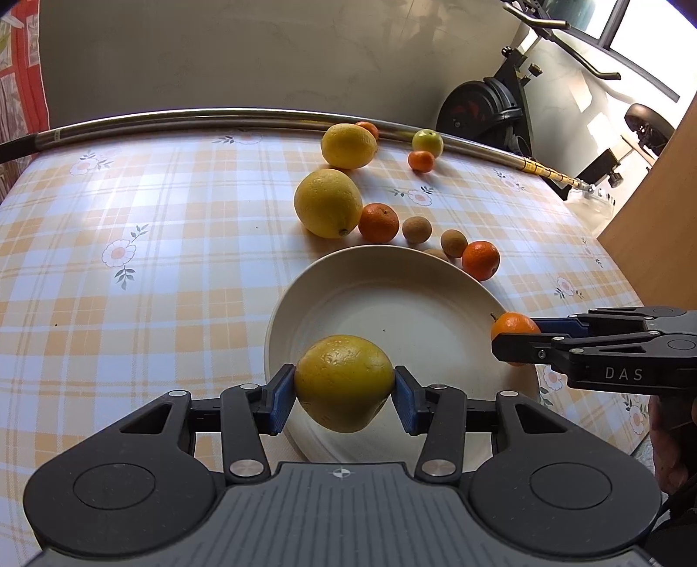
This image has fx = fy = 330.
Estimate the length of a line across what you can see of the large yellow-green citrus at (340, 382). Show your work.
Real span ≈ 4.1 cm
Opposite edges: (311, 417), (374, 344)
Apparent span = √((374 - 311)² + (417 - 344)²) = 96 px
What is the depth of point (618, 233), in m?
0.465
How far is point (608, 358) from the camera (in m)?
0.116
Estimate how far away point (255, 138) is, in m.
0.372
